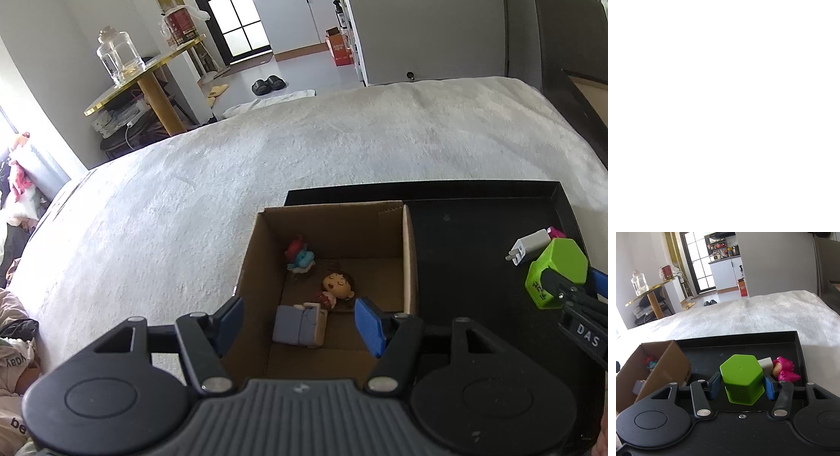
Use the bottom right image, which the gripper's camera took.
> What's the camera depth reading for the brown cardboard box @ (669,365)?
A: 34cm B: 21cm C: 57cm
B: 21cm
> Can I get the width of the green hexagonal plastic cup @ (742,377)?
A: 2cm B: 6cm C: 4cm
C: 4cm
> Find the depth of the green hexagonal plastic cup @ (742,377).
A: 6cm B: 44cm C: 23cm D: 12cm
D: 12cm
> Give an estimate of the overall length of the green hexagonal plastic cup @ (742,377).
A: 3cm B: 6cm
B: 6cm
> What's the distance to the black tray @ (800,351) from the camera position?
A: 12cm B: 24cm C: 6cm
B: 24cm
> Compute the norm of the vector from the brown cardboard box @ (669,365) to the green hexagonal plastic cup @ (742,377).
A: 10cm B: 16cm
B: 16cm
